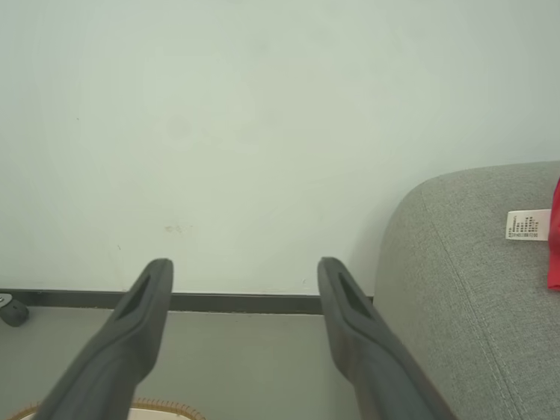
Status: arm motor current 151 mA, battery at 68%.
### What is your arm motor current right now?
My arm motor current is 151 mA.

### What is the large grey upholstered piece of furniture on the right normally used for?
It is normally used for sitting on.

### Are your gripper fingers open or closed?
My gripper fingers are open, with a wide gap between them.

### whats closer to the camera the spot at column 439, row 263 or the spot at column 278, row 207
Reply in plain English.
Of the spot at column 439, row 263 and the spot at column 278, row 207, the lower depth value goes to the spot at column 439, row 263.

### What's the depth to the grey seat seen at column 527, row 365? Reply in plain English.
The grey seat seen at column 527, row 365 appears at a camera distance of 22.7 cm.

### is the spot at column 359, row 164 further away than 80 cm from cam
no

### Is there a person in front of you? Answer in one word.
No

### Is the spot at column 1, row 219 nearer the camera than the spot at column 370, row 22, or is it the reverse? Reply in plain English.
Between the spot at column 1, row 219 and the spot at column 370, row 22, the one more in the foreground is the spot at column 370, row 22.

